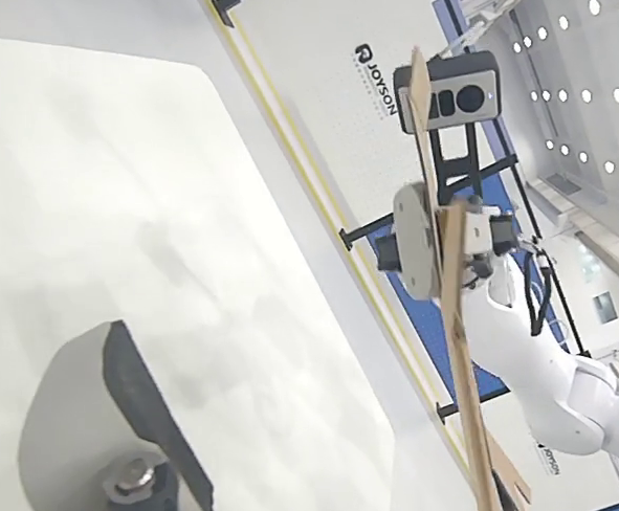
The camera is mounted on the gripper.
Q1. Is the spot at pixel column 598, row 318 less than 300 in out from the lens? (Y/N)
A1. Y

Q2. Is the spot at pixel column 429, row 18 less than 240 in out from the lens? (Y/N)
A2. Y

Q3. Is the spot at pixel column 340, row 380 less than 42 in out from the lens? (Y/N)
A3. Y

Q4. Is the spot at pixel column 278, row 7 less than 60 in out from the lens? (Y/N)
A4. N

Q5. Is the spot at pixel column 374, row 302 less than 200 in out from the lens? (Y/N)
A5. Y

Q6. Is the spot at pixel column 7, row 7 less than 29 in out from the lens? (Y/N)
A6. N

